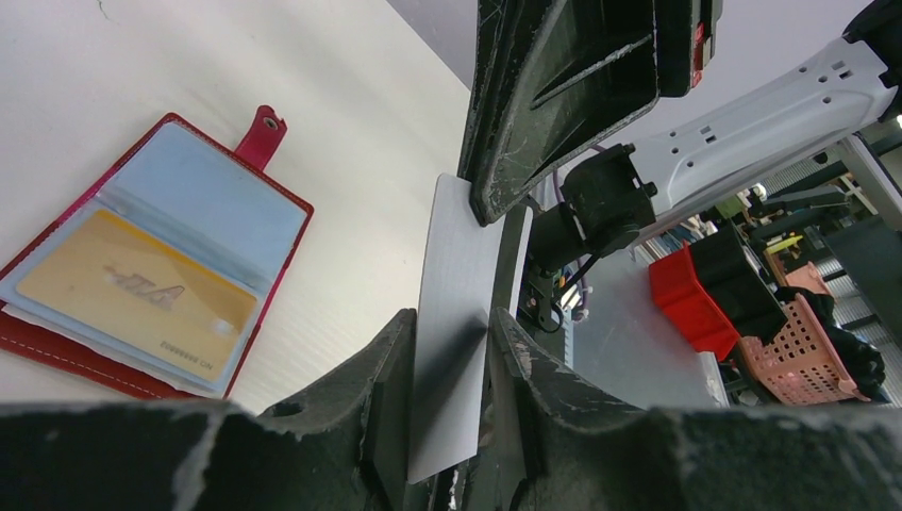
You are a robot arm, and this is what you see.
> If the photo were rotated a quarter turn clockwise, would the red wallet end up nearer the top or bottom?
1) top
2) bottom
1) top
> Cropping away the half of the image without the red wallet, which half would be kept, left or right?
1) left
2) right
1) left
